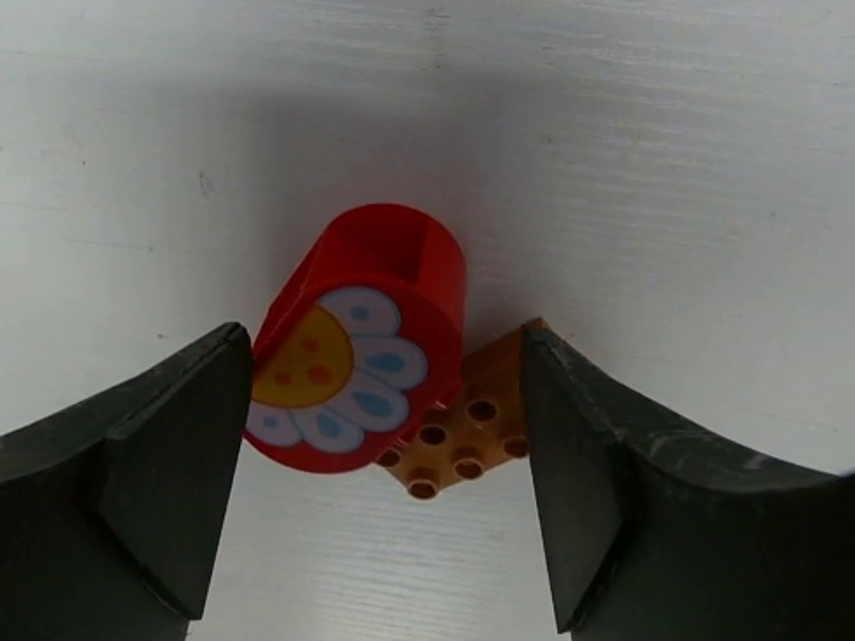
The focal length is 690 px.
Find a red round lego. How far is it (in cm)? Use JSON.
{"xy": [361, 337], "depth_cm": 14.2}
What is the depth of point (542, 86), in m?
0.142
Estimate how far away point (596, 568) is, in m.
0.087
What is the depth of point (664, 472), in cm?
6.9
